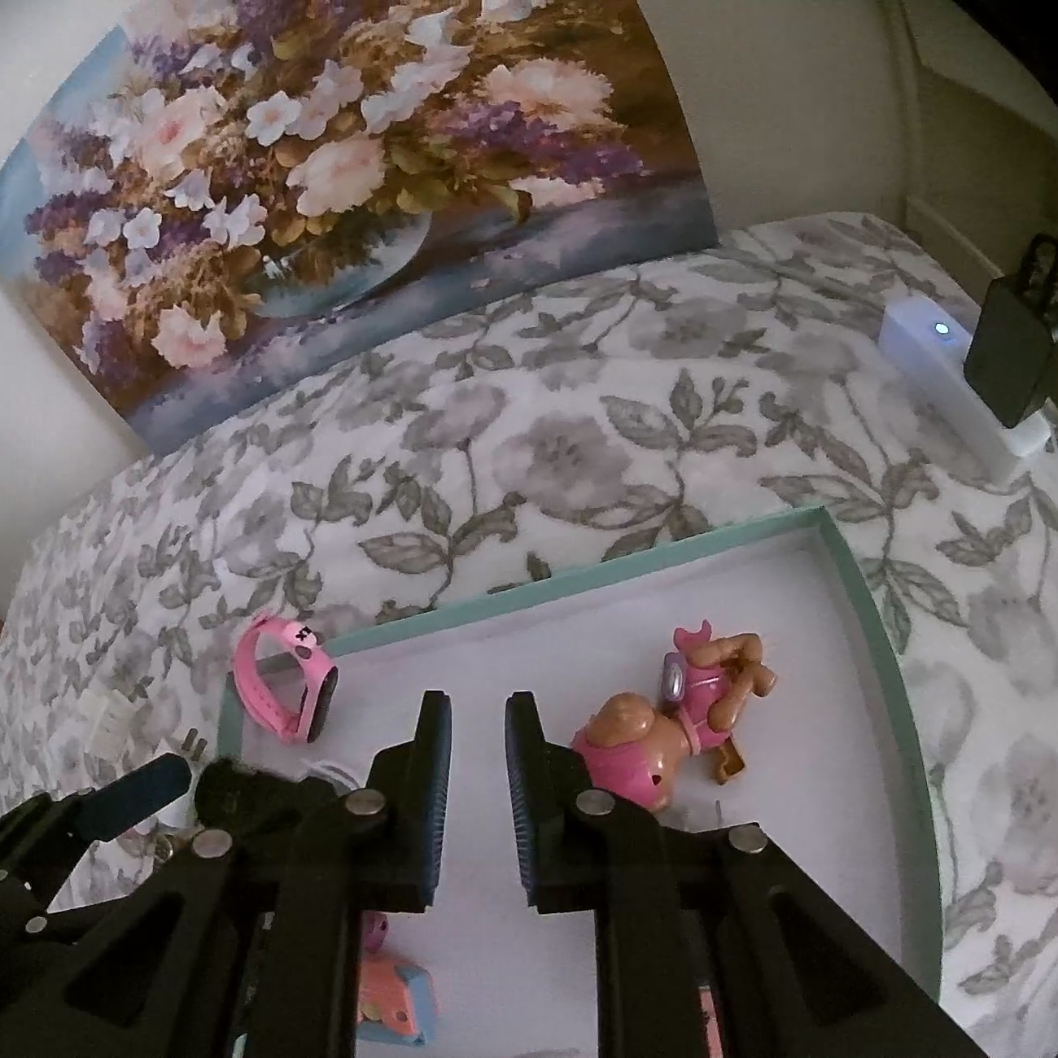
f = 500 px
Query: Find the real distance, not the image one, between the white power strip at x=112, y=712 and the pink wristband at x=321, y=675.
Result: About 22.5 centimetres
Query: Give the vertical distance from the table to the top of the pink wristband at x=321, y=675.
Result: About 5.1 centimetres
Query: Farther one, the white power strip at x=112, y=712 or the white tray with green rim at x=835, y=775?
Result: The white power strip
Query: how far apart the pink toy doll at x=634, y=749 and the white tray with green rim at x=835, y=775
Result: About 8.5 centimetres
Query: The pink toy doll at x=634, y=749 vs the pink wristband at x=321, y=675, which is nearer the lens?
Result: The pink toy doll
